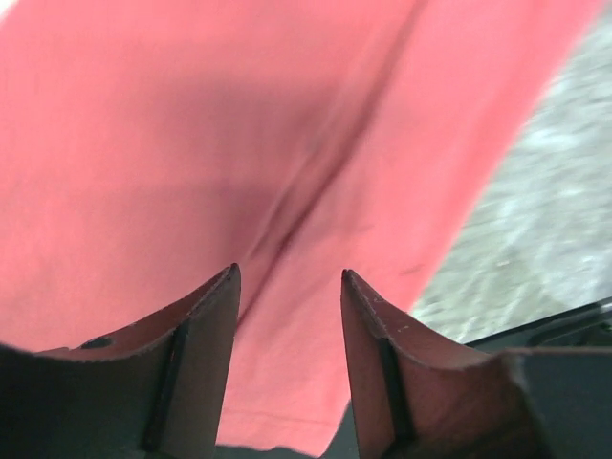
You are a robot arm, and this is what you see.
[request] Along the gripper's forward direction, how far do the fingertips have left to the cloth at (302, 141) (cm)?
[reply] 7.5 cm
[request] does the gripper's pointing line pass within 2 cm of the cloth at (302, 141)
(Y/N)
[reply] Y
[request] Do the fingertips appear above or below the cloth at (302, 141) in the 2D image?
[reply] below
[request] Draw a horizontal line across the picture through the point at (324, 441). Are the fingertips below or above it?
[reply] above
